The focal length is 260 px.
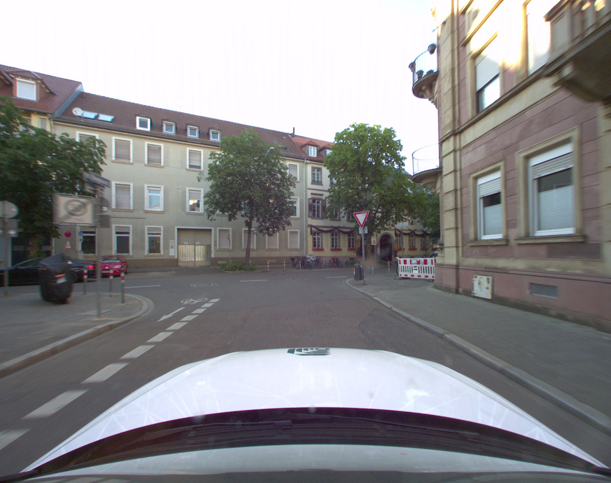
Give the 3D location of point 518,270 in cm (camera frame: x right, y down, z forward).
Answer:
(502, 68, 615)

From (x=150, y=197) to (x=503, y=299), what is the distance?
100 feet

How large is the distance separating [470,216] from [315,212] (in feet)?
79.1

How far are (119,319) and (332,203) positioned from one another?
2825 cm

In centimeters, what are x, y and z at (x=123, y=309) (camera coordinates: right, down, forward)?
(-517, 190, 731)

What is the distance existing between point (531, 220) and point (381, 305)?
4158 mm

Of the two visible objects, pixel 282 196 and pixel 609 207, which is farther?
pixel 282 196

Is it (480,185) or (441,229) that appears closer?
(480,185)

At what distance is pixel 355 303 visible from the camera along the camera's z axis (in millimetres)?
7784

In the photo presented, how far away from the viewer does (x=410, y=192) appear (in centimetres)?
2519

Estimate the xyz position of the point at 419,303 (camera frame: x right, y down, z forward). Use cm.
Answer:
(329, 177, 753)

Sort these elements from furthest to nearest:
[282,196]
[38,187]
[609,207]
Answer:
1. [282,196]
2. [38,187]
3. [609,207]

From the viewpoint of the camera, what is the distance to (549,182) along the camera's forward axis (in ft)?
21.5

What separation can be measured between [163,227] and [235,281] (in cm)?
1417

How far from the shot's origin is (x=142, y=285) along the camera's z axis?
12.3 meters

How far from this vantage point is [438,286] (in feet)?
30.7

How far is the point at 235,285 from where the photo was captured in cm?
1179

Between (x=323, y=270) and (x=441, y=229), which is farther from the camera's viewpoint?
(x=323, y=270)

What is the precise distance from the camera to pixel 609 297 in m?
4.27

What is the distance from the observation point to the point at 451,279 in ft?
27.9

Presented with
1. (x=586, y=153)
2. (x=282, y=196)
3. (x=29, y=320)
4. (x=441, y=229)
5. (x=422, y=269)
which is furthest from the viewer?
(x=282, y=196)

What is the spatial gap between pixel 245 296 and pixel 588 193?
29.1 ft

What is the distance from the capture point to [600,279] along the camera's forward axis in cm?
439
